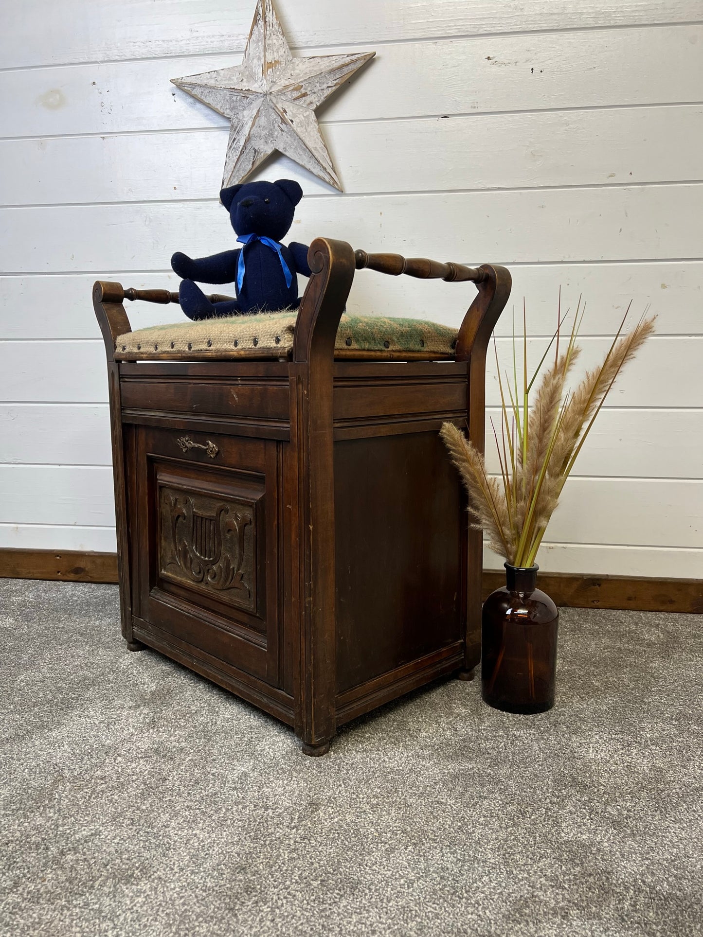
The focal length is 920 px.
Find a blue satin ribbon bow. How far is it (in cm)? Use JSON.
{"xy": [269, 244], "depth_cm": 137.7}
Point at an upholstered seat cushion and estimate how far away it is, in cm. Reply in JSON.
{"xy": [281, 338], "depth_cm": 113.5}
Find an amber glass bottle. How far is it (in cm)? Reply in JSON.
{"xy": [518, 644], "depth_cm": 125.8}
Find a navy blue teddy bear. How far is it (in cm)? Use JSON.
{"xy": [253, 257], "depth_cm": 137.3}
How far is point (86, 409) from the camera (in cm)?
186.6
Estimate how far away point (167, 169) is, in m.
1.771
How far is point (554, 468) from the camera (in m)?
1.241
